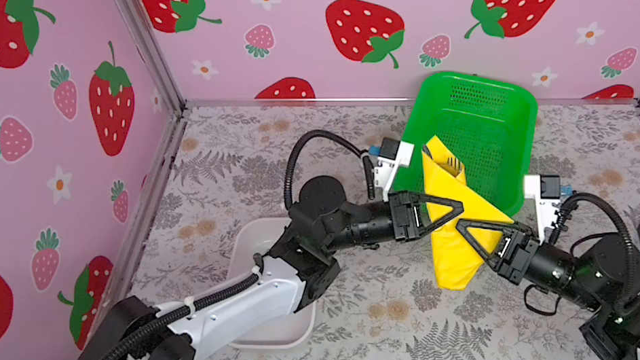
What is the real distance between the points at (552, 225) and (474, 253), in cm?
11.0
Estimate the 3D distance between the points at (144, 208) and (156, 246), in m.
0.153
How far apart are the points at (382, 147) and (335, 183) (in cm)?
11.1
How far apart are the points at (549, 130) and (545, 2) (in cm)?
30.2
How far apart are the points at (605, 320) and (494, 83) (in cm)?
65.9
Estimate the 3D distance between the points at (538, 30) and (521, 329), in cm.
64.6
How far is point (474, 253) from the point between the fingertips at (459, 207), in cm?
6.7
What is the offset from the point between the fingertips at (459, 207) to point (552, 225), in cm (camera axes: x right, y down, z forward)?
11.8, 2.0, -3.6
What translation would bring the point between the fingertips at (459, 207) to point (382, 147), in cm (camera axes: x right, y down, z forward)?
-10.9, -8.5, 0.6
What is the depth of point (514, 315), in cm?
90.0
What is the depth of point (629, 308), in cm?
59.6
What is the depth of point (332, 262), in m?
0.643
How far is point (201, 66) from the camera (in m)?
1.195
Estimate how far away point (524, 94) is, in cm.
114.6
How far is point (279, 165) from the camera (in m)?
1.126
